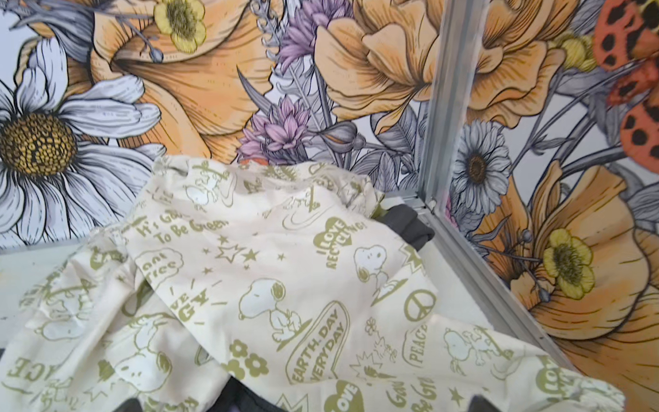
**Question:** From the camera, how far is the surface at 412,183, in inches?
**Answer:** Roughly 22.4in from the viewpoint.

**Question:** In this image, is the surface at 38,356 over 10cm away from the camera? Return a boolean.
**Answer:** true

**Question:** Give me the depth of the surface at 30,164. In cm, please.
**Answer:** The surface at 30,164 sits about 41.6cm away.

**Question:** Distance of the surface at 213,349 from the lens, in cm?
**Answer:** The depth is 19.9cm.

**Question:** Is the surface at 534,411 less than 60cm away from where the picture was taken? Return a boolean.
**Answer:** true

